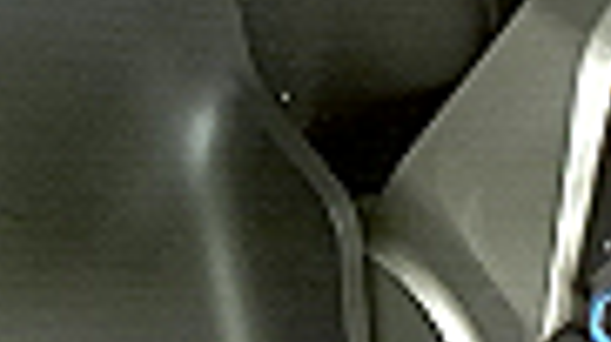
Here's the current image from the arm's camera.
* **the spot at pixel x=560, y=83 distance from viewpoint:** 17.1 centimetres
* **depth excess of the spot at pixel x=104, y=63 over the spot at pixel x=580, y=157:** 3.0 centimetres
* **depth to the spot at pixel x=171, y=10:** 21.5 centimetres
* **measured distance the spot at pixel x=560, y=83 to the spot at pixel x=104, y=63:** 14.3 centimetres
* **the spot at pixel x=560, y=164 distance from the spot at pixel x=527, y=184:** 1.2 centimetres
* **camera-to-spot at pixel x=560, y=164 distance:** 17.4 centimetres
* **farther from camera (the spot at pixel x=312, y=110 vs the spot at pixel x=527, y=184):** the spot at pixel x=312, y=110
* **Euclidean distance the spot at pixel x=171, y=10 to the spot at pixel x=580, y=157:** 14.3 centimetres
